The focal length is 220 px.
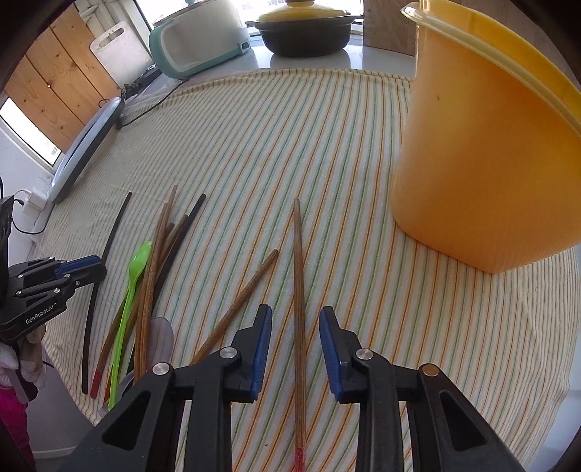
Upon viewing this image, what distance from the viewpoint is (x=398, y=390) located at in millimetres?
62

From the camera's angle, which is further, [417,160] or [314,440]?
[314,440]

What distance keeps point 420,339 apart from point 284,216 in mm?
129

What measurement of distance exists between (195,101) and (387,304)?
337mm

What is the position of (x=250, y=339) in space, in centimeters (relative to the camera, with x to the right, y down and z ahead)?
(-1.8, 3.6, 8.7)

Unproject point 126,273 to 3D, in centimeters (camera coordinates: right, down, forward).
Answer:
(-15.9, 2.0, 16.9)

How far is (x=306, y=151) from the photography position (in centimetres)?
17.9

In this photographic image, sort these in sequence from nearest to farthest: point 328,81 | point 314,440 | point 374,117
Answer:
1. point 314,440
2. point 374,117
3. point 328,81

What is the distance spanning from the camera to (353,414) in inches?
4.38

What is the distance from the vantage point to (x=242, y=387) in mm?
64

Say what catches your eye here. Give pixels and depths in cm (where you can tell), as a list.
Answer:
- brown chopstick [299, 290]: 14.2 cm
- yellow plastic tub [483, 153]
- spoon [135, 268]: 15.4 cm
- teal appliance [199, 39]
- yellow lid [301, 12]

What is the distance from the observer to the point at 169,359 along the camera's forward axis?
0.455 ft

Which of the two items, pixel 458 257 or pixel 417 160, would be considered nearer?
pixel 417 160

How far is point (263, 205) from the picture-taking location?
16.8 centimetres

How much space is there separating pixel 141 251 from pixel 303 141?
0.17m

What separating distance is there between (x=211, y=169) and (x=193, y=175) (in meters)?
0.02

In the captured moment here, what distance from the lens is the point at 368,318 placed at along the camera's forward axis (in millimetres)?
131

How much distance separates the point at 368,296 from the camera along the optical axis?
13.5 cm
